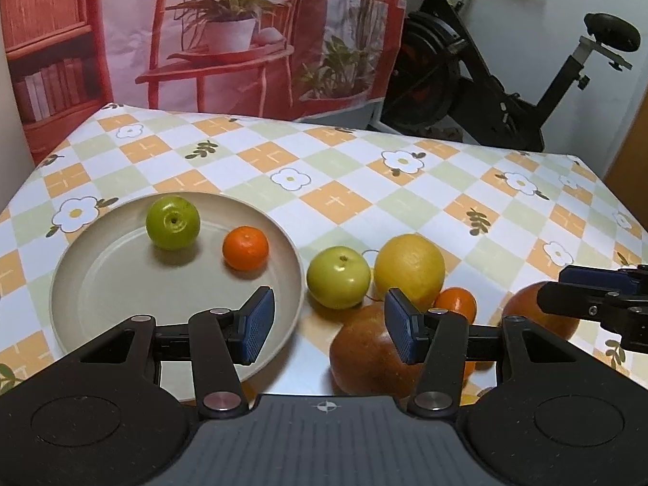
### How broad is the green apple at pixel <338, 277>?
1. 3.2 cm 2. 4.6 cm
2. 4.6 cm

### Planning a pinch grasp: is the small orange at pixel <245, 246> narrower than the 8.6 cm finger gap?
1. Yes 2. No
1. Yes

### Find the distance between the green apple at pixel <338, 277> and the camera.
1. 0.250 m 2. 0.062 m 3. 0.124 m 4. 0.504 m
1. 0.250 m

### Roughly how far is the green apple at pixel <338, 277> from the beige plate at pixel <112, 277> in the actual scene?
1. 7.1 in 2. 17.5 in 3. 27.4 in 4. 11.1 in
1. 7.1 in

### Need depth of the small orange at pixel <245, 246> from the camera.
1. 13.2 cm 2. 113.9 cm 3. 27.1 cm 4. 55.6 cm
3. 27.1 cm

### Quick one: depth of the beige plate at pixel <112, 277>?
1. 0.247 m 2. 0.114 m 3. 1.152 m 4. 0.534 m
1. 0.247 m

